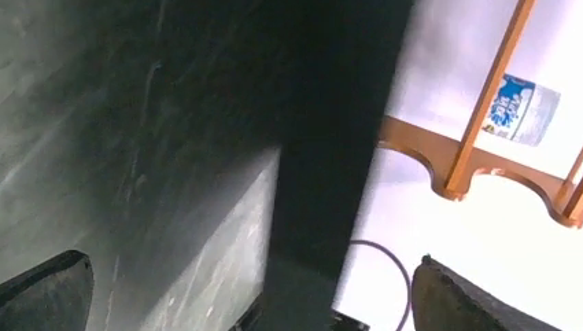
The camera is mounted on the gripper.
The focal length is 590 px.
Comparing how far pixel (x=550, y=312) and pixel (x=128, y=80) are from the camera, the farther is pixel (x=550, y=312).
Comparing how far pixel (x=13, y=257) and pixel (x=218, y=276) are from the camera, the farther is pixel (x=218, y=276).
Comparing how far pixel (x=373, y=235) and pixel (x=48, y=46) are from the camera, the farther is pixel (x=373, y=235).
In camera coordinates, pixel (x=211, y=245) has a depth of 45.7 centimetres.
